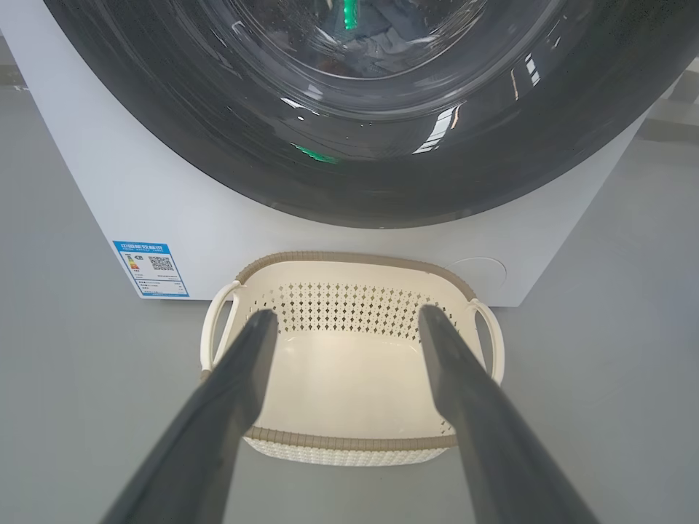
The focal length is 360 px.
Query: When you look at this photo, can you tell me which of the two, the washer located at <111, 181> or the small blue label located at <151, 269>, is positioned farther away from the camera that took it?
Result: The small blue label
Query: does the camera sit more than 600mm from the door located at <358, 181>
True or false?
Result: False
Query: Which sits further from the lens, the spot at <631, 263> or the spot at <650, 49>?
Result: The spot at <631, 263>
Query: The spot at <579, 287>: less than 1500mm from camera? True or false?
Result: True
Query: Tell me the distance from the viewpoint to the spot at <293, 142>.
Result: Approximately 306mm
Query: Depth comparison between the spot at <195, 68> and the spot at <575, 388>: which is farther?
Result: The spot at <575, 388>
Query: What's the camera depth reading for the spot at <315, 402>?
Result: Approximately 442mm
